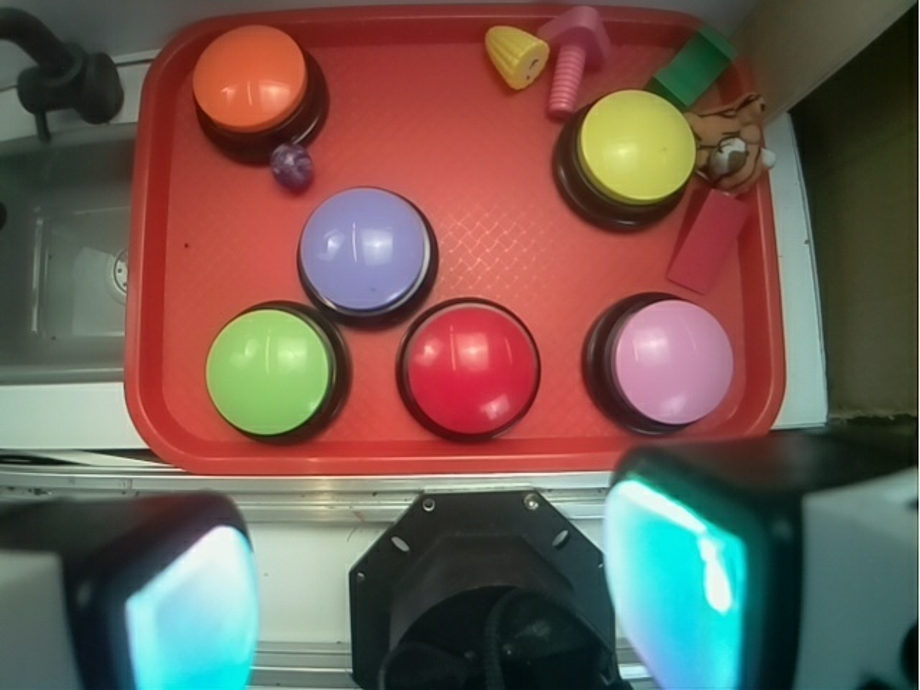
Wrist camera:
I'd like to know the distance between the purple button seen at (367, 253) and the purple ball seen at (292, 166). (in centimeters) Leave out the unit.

7

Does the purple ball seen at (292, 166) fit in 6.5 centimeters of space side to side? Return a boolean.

True

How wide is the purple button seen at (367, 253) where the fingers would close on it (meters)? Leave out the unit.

0.08

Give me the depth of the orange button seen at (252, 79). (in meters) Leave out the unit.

0.27

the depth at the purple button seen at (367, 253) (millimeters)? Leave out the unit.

270

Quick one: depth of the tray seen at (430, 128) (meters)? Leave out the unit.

0.31

